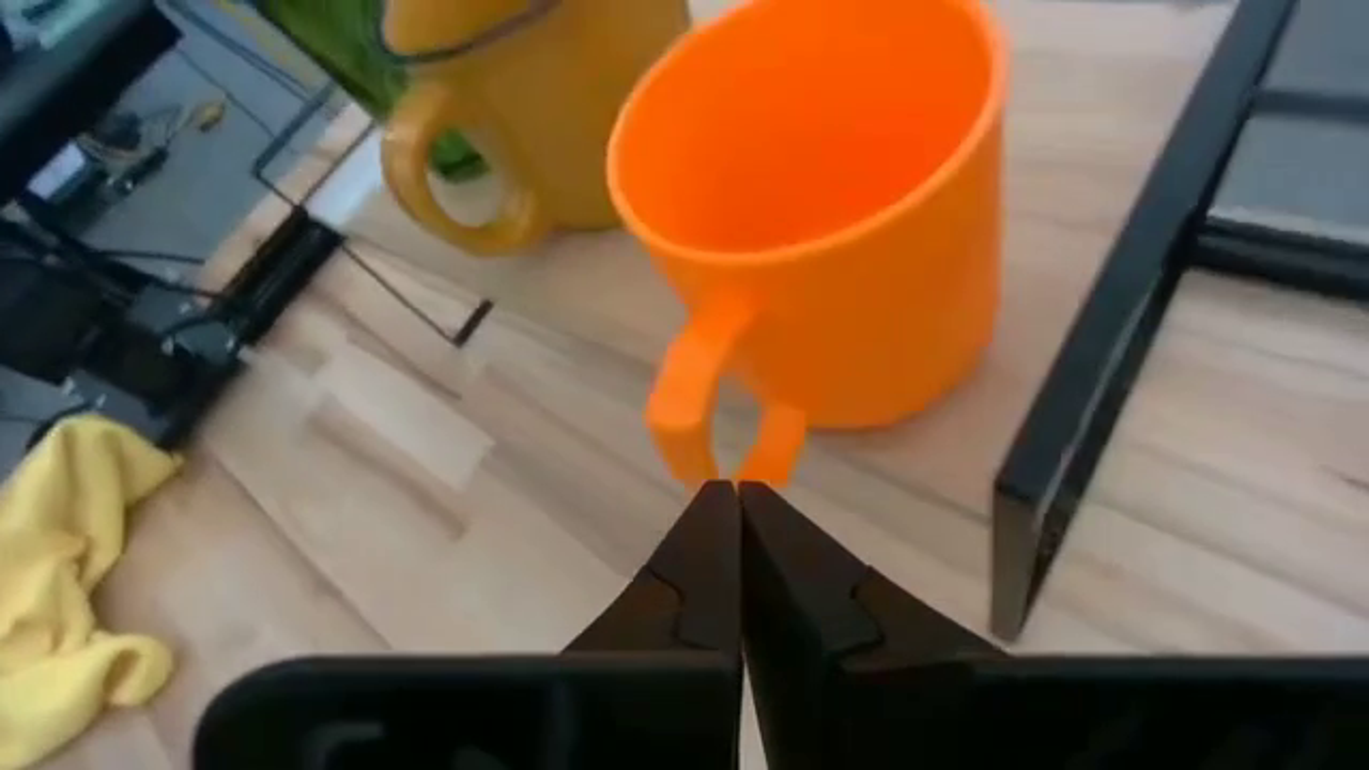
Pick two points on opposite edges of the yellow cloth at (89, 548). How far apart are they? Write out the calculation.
Real size ~ 21.4 cm
Edge pixels: (89, 416), (89, 724)
Size in the image = 724 - 416 = 308 px
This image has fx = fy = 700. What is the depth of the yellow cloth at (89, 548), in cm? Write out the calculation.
Distance = focal length * real size / size in the image = 700 * 21.4 / 308 = 48.6 cm
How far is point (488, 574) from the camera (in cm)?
41.2
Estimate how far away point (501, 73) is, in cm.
22.5
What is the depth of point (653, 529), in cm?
38.8
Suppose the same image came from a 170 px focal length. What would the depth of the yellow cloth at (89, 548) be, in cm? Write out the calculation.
Distance = focal length * real size / size in the image = 170 * 21.4 / 308 = 11.8 cm
